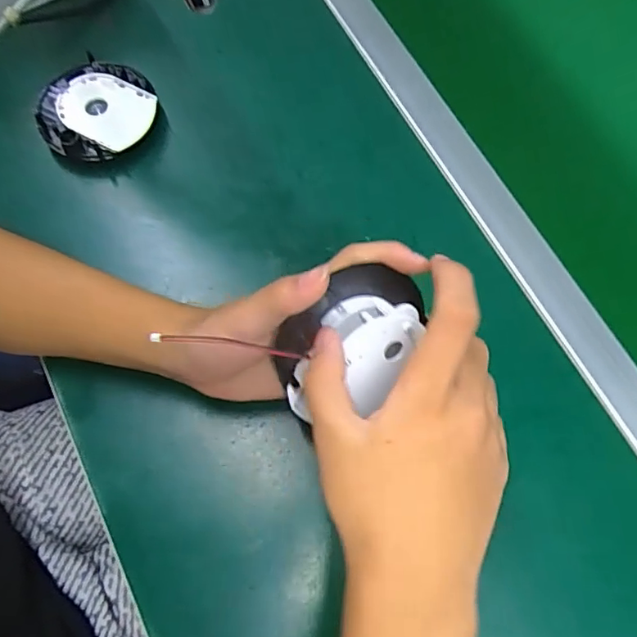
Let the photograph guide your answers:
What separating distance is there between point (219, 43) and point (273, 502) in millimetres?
421

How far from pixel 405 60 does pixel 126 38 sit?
0.263 m

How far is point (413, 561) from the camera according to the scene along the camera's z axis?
24.5 centimetres

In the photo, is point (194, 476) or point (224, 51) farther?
point (224, 51)

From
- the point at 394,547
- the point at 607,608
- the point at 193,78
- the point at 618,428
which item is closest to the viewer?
the point at 394,547

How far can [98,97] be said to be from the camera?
0.456 meters

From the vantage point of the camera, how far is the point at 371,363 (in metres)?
0.290

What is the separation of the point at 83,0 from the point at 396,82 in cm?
30.0

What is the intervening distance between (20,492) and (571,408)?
0.489 meters

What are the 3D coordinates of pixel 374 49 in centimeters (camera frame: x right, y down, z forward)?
(5.2, -25.1, 50.8)

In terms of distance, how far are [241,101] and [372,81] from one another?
4.73 inches

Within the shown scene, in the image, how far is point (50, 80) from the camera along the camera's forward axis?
47.1cm

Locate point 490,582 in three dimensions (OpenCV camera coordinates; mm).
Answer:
(113, 174, 358)

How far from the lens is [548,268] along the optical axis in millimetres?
441

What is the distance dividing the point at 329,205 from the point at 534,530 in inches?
11.21

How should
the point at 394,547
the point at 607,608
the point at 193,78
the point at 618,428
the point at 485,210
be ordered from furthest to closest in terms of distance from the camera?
the point at 193,78
the point at 485,210
the point at 618,428
the point at 607,608
the point at 394,547

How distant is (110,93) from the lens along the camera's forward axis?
0.461 m

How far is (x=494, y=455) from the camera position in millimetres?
267

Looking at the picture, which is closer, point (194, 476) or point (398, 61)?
point (194, 476)

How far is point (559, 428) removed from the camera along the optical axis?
39.1 centimetres

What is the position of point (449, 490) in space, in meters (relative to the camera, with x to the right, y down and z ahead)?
(0.061, 0.079, 0.251)

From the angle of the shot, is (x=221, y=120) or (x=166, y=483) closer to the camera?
(x=166, y=483)

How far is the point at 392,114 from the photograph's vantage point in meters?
0.479
